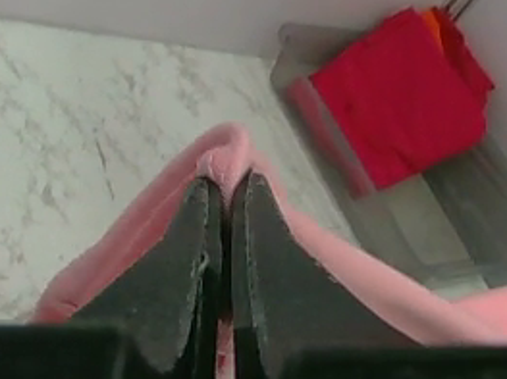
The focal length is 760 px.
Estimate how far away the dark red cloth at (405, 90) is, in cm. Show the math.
Real span ≈ 21.5 cm
Opposite edges: (371, 33), (445, 157)
Apparent span = √((445 − 371)² + (157 − 33)²) = 144 px
Distance = focal length × real span ÷ apparent span = 760 × 21.5 ÷ 144 = 113.5 cm
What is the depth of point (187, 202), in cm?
12.1
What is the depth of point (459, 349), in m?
0.034
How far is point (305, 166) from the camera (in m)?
1.015
